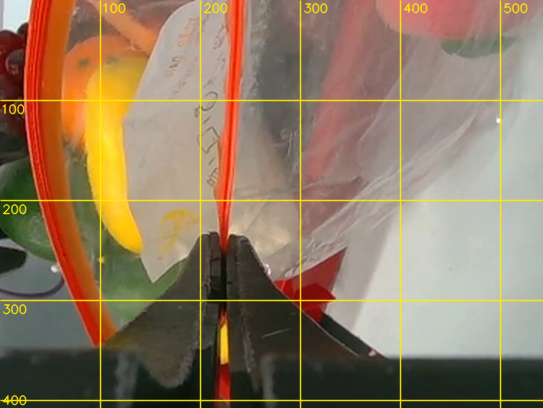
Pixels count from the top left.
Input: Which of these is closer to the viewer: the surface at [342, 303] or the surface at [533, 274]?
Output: surface at [533, 274]
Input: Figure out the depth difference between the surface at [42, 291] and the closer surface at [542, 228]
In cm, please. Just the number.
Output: 51.0
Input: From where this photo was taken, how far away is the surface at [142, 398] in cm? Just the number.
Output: 4.0
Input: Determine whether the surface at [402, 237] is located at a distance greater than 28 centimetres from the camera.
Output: Yes.
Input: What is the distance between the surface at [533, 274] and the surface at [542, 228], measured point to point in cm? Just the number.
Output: 2.6
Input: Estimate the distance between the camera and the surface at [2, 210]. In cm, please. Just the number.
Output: 34.8
